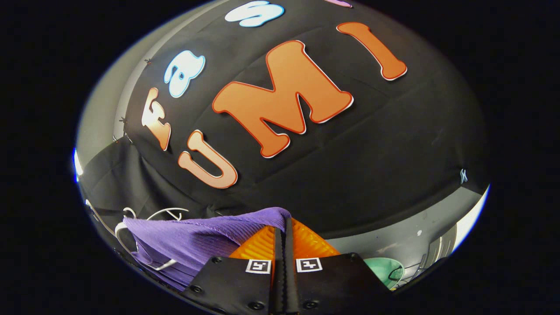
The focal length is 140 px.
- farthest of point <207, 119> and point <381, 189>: point <381, 189>
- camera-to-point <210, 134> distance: 0.463 meters
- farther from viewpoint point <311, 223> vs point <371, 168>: point <311, 223>
